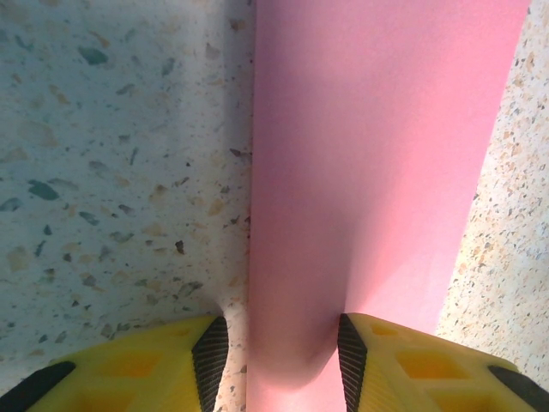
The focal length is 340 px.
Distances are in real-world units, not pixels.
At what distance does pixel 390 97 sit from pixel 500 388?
2.65 inches

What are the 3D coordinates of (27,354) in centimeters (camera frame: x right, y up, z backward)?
(-5.4, -3.2, -7.2)

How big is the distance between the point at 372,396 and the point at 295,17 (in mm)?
77

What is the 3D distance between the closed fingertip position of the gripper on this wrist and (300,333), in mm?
12

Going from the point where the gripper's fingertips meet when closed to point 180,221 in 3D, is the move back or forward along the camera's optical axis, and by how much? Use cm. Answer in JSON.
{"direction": "back", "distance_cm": 1.7}

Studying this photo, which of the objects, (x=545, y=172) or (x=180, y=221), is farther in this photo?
(x=545, y=172)

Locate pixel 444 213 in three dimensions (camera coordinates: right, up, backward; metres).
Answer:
(0.059, -0.003, -0.114)

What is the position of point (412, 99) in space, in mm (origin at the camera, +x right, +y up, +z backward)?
(37, 29, -90)

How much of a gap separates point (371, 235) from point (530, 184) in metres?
0.081

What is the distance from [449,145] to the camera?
10.4cm

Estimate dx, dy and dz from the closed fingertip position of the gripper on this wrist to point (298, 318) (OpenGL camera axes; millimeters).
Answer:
(6, 1, -6)

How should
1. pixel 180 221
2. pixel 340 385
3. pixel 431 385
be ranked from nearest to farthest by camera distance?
1. pixel 431 385
2. pixel 180 221
3. pixel 340 385

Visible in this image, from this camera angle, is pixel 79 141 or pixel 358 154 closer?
pixel 79 141

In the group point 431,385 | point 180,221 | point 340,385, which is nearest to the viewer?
point 431,385

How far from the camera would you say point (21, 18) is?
0.053m

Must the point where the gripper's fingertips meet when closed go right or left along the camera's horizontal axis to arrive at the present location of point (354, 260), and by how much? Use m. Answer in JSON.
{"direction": "right", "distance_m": 0.023}

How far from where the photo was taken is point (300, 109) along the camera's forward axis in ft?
0.253

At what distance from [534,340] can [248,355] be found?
0.609ft

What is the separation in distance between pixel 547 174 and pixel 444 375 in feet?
0.377

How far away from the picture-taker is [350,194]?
0.092 metres

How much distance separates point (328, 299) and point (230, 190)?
0.156 ft

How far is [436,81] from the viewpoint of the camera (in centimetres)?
9.2

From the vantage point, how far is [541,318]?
185mm

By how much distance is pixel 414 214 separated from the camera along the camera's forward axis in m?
0.107

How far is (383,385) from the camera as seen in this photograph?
5.8 cm

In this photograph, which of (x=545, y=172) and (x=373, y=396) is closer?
(x=373, y=396)

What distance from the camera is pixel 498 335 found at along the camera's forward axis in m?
0.169
